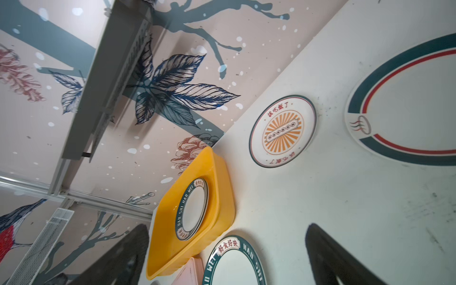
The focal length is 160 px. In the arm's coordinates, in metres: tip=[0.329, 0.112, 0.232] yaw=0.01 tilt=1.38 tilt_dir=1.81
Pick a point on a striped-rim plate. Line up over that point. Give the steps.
Striped-rim plate: at (406, 108)
Spot straight below the gripper: (363, 272)
Gap right in the picture ≈ 0.148 m
Gap up in the picture ≈ 0.157 m
Picture right, in the arm's axes = (cos(yaw), sin(yaw)) = (cos(0.01), sin(0.01)) = (1.000, 0.010)
Picture up, in the arm's axes = (-sin(yaw), cos(yaw)) = (-0.010, 1.000)
Move = gap right * picture right + gap up * picture up = 0.148 * (1.000, 0.010) + 0.157 * (-0.010, 1.000) = (0.146, 0.158) m
New position = tip + move = (0.329, 0.112) + (0.146, 0.158) = (0.475, 0.270) m
Distance to move = sqrt(0.146^2 + 0.158^2) = 0.215 m
Already lined up (within 0.02 m)? 0.215 >= 0.02, so no
